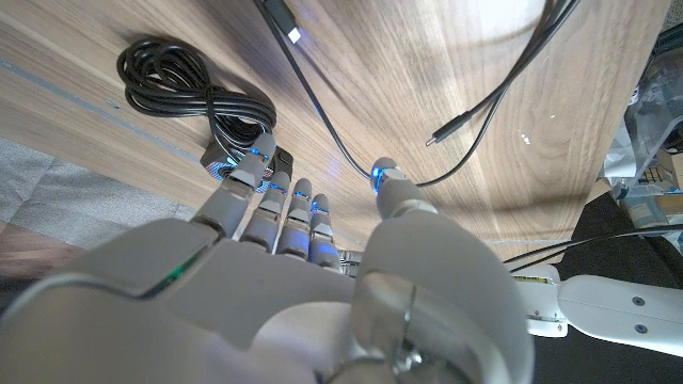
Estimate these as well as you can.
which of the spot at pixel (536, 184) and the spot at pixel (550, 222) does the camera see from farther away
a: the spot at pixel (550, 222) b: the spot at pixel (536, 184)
a
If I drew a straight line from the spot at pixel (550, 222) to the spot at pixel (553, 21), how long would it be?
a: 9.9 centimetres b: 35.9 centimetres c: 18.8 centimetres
b
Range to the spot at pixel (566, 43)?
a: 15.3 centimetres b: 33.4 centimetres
a
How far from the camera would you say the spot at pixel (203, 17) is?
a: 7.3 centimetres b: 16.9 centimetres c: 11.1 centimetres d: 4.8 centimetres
b
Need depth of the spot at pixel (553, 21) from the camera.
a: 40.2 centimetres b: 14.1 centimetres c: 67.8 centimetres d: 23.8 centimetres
b
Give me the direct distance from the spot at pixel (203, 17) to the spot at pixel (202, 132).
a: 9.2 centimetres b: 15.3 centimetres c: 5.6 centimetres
b
